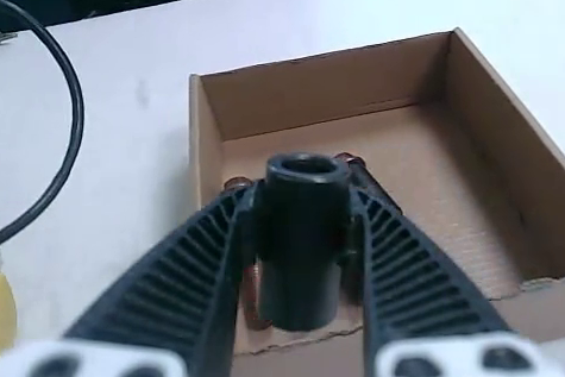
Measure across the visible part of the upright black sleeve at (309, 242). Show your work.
Physical size ≈ 2.2 cm
Endpoints: (258, 240), (349, 245)
Size in pixels = √((349 - 258)² + (245 - 240)²) = 91 px
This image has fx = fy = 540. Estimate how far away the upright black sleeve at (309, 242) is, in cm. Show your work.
Depth = focal length × physical size / size in pixels = 540 × 2.2 / 91 = 13.1 cm
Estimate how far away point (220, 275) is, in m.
0.098
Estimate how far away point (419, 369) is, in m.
0.074
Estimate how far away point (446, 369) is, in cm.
7.4
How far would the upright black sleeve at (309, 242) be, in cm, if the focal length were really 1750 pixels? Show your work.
Depth = focal length × physical size / size in pixels = 1750 × 2.2 / 91 = 42.3 cm
